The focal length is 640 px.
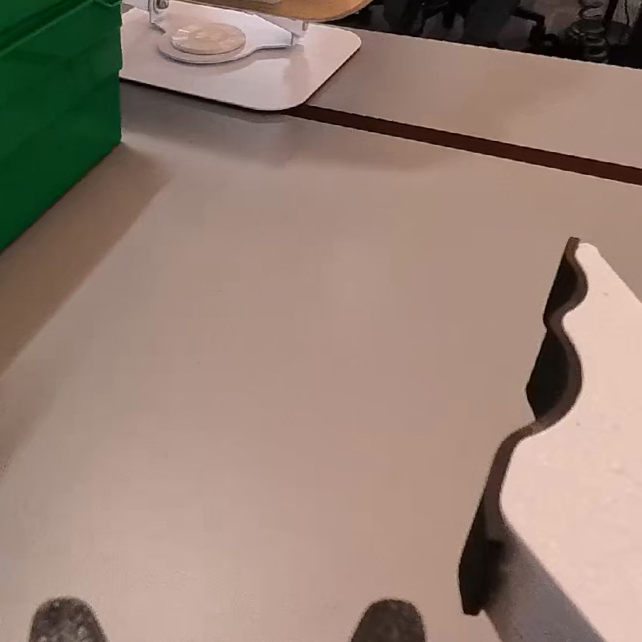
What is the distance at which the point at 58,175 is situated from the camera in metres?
0.34

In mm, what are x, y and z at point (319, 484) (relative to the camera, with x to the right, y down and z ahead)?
(-4, 59, 245)

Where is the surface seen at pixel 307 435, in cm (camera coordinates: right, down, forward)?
(-0.9, 4.4, 25.9)

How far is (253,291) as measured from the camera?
31.4cm

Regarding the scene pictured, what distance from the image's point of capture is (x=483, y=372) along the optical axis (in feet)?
0.95

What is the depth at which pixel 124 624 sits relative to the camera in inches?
7.96

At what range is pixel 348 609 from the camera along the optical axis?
0.706ft

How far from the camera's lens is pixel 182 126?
0.43 m

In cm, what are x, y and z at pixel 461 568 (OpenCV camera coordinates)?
(4.1, 7.7, 22.1)

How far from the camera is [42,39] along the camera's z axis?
0.28m

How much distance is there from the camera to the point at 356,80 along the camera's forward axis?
0.49 meters

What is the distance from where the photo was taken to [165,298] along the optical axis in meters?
0.30
